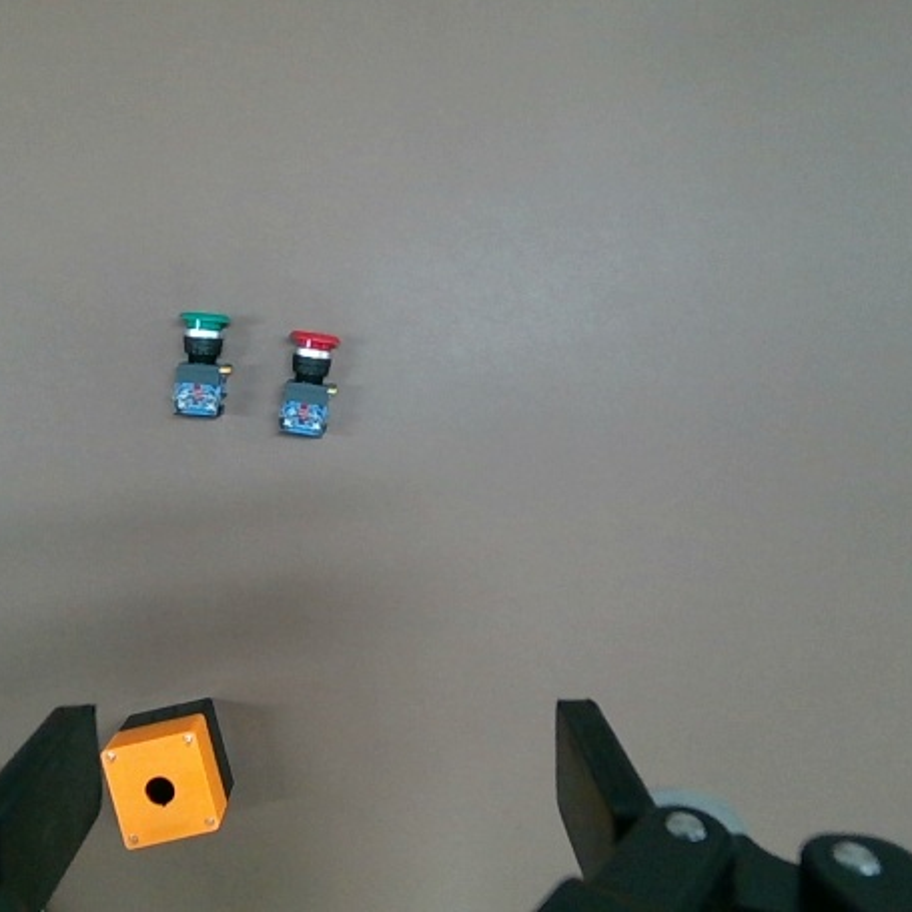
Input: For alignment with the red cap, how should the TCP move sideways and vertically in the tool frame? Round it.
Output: Left: 4 centimetres, up: 8 centimetres.
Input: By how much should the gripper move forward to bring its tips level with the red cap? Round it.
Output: 43 centimetres.
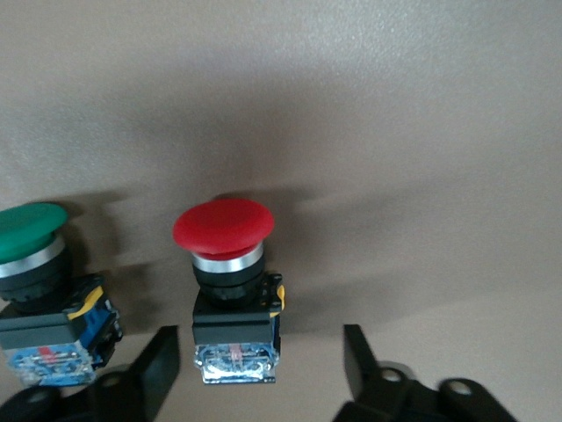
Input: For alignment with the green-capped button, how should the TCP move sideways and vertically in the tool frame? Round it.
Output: Left: 9 centimetres, up: 6 centimetres.
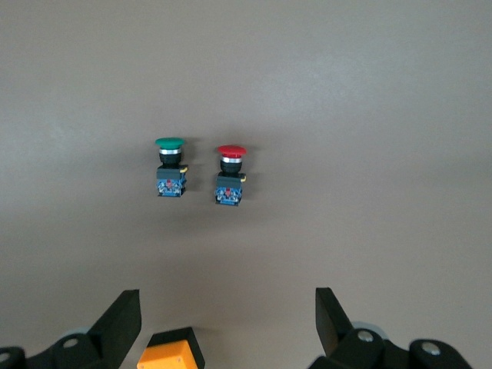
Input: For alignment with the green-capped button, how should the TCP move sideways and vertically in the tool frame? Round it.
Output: Left: 9 centimetres, up: 9 centimetres.
